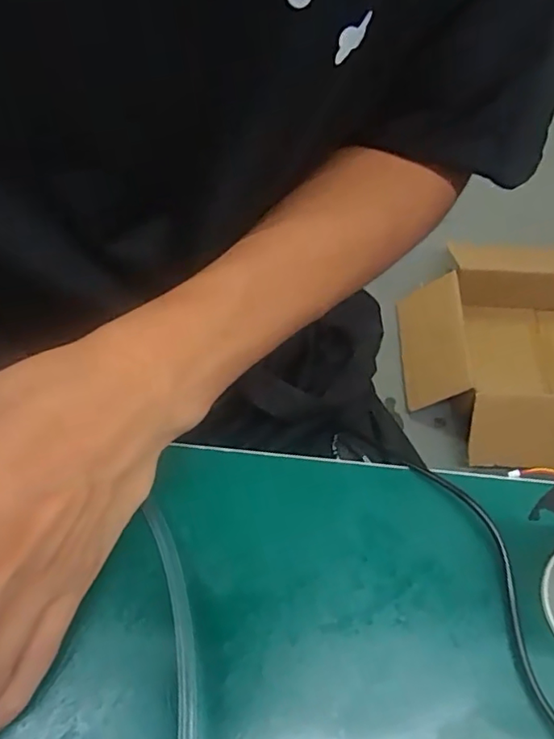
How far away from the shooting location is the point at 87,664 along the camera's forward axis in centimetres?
20.3

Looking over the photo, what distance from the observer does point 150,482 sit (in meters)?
0.229

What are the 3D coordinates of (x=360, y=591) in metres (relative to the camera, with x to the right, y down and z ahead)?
(0.034, 0.092, 0.221)

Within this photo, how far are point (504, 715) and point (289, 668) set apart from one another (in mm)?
83

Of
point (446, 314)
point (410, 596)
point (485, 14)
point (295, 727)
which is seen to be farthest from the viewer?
point (446, 314)

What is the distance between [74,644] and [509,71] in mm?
306

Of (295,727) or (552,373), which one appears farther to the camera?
(552,373)

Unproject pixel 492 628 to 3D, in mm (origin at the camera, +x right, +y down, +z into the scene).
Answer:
(87, 106, 216)

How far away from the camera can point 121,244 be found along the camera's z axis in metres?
0.279

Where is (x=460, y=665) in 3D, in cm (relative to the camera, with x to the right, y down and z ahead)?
(7.2, 11.7, 20.8)

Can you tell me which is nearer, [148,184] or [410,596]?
[410,596]

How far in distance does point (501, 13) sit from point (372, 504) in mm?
210

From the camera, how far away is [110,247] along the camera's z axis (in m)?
0.279

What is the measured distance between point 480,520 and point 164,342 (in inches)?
6.02

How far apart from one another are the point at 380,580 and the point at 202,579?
7.3 cm

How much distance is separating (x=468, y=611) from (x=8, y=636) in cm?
17.4

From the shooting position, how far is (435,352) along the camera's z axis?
3.495 feet

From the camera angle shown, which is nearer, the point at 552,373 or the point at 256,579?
the point at 256,579

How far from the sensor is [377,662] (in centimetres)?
20.7

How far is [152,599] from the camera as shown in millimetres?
212

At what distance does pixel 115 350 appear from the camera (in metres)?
0.220

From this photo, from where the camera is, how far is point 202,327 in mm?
239

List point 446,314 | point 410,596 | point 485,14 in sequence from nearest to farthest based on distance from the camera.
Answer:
point 410,596 < point 485,14 < point 446,314
